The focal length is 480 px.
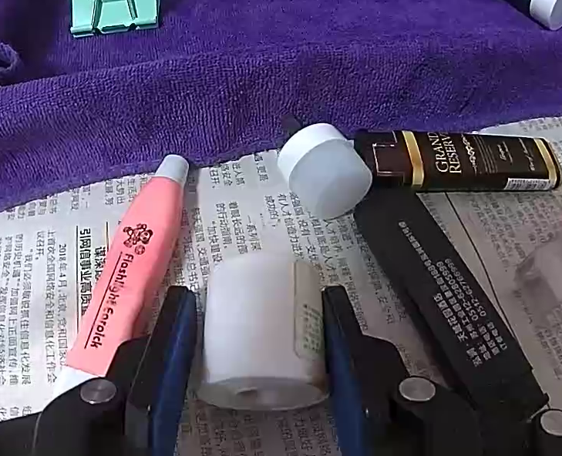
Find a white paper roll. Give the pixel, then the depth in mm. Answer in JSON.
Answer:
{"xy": [255, 348], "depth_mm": 97}

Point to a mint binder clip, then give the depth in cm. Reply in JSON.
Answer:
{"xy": [114, 1], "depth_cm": 18.9}

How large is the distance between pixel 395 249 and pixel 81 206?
0.100 metres

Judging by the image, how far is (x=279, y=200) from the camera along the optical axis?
0.152 meters

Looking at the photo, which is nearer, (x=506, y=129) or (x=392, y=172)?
(x=392, y=172)

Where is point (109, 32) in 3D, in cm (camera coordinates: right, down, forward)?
(-7.8, -8.8, 19.3)

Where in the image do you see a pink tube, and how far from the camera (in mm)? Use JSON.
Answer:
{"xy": [128, 271], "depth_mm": 123}

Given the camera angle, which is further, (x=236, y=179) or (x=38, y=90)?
(x=236, y=179)

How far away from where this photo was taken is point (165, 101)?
136mm

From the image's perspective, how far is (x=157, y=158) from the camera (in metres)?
0.150

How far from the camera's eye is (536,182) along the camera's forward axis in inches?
5.99

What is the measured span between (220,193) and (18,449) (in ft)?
0.341

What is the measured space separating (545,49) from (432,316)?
4.58 inches

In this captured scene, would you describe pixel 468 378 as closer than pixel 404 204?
Yes

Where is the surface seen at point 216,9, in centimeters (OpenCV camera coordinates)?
(-3.0, -10.2, 20.5)

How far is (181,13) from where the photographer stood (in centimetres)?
20.3

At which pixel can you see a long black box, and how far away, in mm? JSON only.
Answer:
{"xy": [455, 310], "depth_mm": 119}

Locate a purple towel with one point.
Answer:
(301,32)

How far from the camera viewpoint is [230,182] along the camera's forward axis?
0.155 meters

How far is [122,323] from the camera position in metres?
0.114

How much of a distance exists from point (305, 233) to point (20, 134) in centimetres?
9.4

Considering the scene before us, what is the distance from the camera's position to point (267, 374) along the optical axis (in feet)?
0.307

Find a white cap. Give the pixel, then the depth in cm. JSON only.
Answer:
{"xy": [324, 172], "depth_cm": 13.7}
